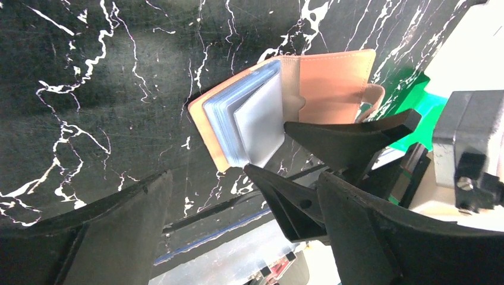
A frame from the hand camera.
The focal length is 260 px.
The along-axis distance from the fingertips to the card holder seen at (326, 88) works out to 0.105 m.
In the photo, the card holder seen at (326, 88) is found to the right of the gripper.
